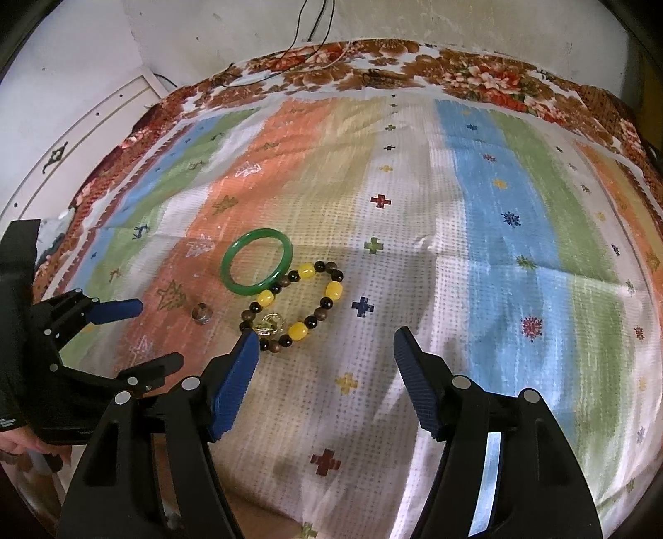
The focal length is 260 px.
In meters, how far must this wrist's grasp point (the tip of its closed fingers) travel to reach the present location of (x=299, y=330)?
0.059

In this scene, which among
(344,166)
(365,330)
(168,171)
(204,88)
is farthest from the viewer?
(204,88)

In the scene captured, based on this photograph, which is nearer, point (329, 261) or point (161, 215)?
point (329, 261)

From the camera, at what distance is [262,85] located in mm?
599

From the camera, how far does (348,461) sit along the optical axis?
130mm

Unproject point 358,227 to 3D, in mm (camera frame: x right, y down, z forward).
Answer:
(26, -41, 233)

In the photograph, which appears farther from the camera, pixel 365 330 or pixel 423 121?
pixel 423 121

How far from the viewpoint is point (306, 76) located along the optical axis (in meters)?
0.563

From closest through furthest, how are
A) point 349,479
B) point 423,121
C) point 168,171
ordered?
point 349,479 < point 423,121 < point 168,171

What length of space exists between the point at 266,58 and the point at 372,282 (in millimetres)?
956

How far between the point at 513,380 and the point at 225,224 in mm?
320

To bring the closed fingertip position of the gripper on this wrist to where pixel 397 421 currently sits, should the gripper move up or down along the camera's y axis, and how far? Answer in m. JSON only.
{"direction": "down", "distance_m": 0.061}

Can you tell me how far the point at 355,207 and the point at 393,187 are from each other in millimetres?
51

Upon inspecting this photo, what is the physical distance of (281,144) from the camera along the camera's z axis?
36.0 centimetres

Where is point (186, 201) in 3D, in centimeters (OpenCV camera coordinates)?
(-21.1, -10.3, 32.0)

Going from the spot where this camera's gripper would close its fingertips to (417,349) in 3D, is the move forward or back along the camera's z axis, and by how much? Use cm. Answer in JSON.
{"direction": "back", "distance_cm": 3.4}

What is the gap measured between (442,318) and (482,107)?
1.584ft

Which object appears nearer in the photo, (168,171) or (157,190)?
(157,190)

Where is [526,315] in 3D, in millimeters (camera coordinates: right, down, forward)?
(160, 36, 160)

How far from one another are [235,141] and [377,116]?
25.6 cm

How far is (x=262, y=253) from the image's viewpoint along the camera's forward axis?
240 mm

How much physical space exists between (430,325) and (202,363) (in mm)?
184

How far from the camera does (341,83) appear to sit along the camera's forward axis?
0.506 meters

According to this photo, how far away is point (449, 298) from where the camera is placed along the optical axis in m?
0.181

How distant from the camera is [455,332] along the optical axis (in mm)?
167

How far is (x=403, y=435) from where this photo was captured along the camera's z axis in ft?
0.439

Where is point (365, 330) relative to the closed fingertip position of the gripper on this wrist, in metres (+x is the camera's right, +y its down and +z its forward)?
(0.024, 0.006, 0.051)
